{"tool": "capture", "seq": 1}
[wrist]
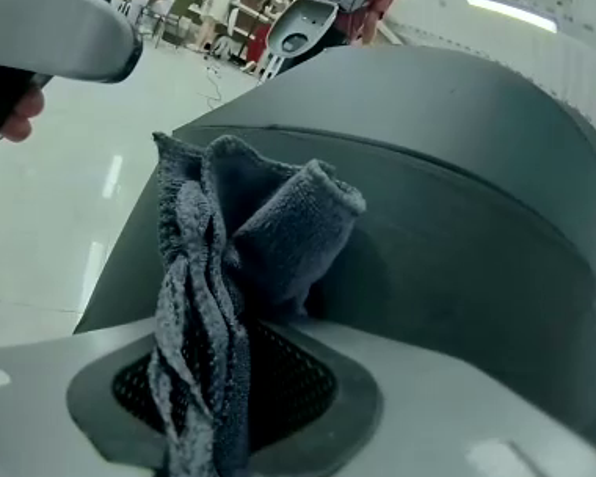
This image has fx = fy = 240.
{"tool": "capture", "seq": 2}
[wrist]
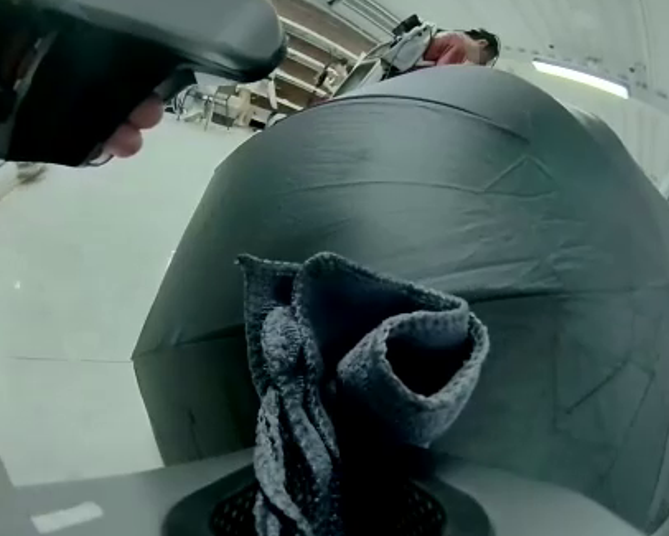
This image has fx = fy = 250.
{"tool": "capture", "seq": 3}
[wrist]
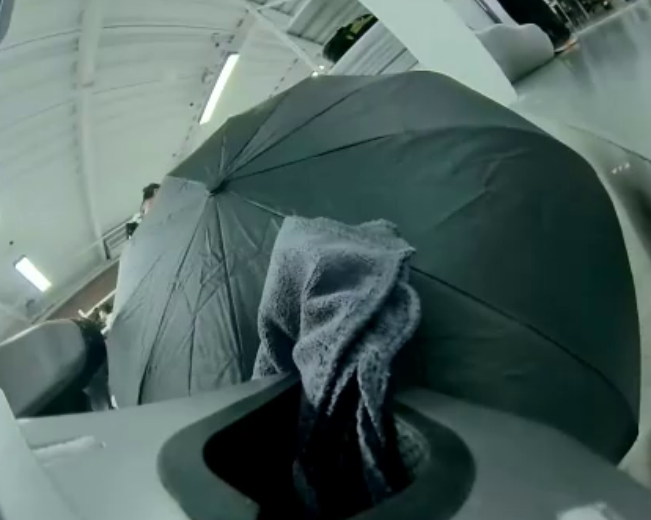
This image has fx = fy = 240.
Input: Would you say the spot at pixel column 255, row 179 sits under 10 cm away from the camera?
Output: No.
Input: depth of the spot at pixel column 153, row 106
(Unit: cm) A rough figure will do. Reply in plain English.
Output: It's about 234 cm away.
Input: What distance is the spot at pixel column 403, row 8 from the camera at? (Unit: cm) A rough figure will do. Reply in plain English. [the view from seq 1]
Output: It's about 354 cm away.
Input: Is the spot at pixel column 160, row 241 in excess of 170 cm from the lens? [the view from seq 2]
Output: No.
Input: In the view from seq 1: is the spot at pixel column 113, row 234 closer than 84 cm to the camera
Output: Yes.
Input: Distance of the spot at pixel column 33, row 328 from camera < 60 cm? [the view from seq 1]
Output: Yes.
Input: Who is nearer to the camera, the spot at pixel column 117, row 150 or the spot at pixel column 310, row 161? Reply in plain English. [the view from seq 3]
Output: The spot at pixel column 310, row 161 is nearer.
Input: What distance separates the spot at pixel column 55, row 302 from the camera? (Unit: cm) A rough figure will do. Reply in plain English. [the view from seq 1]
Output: Approximately 32 cm.
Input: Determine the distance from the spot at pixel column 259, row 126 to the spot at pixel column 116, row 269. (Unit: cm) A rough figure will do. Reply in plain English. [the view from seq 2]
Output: Somewhere around 427 cm.
